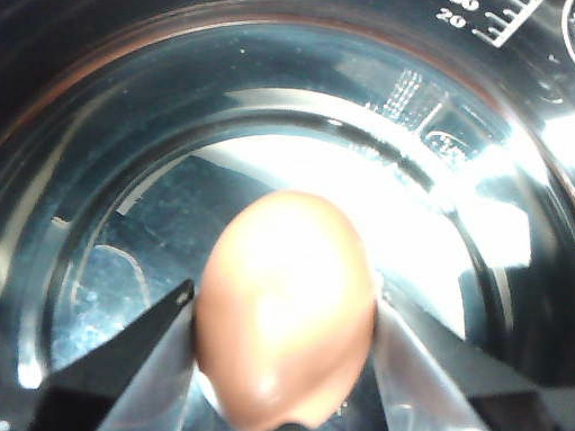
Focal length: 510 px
Range to pixel (443, 236) (inches)? Roughly is fine.
roughly 7 inches
For this photo, is the brown-orange egg at (285, 308) or pixel (509, 342) closer to the camera?
the brown-orange egg at (285, 308)
camera to pixel (425, 347) distance pls
I need it in inches. Roughly is fine.
roughly 4 inches
Depth-wise, which is further back, pixel (539, 20) or pixel (48, 177)?
pixel (48, 177)
